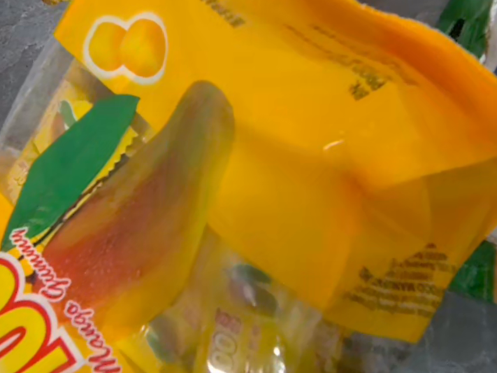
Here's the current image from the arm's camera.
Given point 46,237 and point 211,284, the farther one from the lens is point 46,237.
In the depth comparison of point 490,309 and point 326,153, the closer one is point 326,153.
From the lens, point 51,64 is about 15.0 centimetres away.
